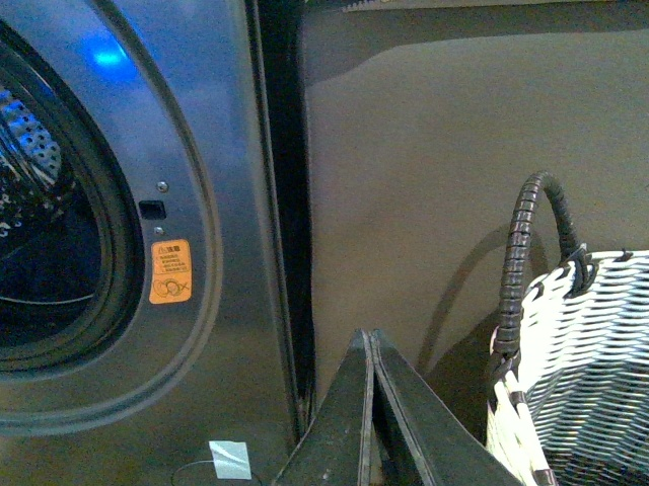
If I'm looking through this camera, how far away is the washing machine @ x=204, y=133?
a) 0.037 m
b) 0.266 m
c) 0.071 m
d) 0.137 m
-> b) 0.266 m
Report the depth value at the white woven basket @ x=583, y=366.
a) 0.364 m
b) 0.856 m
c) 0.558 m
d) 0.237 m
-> a) 0.364 m
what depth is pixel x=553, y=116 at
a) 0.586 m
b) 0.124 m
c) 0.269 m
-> c) 0.269 m
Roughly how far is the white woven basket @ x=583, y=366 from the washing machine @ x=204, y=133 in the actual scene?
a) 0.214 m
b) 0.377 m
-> b) 0.377 m
